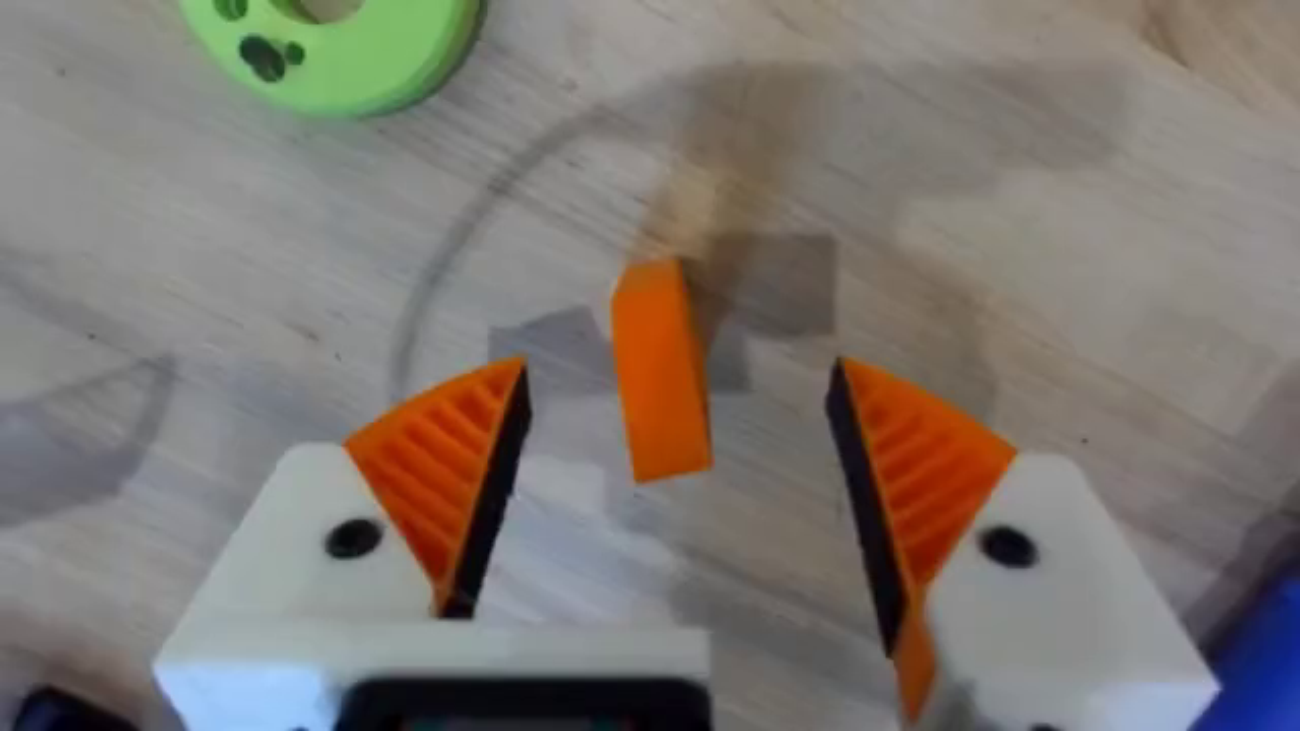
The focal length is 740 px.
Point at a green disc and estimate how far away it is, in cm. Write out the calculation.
Pixel: (354, 68)
Endpoints: (216, 57), (462, 57)
Apparent span = 462 - 216 = 246 px
Real span ≈ 7.2 cm
Distance from the camera = focal length × real span / apparent span = 740 × 7.2 / 246 = 21.7 cm
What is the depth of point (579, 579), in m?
0.291
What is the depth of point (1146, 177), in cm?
24.4
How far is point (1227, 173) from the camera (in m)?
0.243
